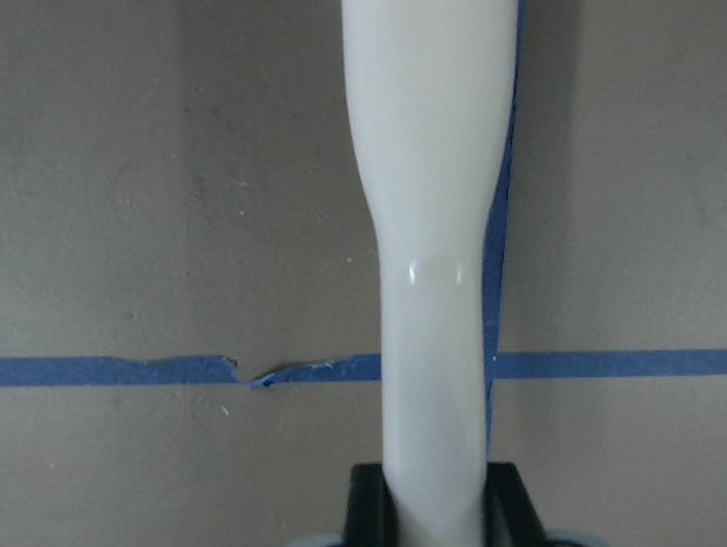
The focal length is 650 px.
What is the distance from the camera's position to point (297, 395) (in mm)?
222

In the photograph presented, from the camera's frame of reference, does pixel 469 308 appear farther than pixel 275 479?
No

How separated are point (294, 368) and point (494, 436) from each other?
75mm

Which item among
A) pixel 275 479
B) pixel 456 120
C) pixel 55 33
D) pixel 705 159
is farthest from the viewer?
pixel 275 479

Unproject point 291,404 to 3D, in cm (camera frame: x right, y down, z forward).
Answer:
(-2.4, 4.4, 22.3)

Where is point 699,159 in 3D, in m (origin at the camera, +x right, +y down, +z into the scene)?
(0.109, -0.037, 0.207)

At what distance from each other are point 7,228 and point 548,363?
0.585 feet

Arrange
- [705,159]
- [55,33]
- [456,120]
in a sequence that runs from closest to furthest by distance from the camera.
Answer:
1. [456,120]
2. [55,33]
3. [705,159]

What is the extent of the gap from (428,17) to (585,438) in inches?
6.43

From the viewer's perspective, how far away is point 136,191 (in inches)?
7.87

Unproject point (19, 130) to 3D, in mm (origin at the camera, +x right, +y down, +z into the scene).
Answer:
(-100, -42, 193)

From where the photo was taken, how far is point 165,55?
19.0 centimetres

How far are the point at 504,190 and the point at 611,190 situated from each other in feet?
0.118

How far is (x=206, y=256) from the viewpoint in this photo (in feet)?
0.679

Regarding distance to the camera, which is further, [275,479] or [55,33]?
[275,479]

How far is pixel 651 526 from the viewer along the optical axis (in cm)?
24.6

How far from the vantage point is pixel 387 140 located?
144 mm

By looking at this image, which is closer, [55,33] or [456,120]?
[456,120]

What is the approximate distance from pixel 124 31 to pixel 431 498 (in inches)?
5.92

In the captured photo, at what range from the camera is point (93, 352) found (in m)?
0.213

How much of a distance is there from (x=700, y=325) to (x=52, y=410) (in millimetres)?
221

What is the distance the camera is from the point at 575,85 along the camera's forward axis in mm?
198

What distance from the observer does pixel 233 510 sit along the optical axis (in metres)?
0.233
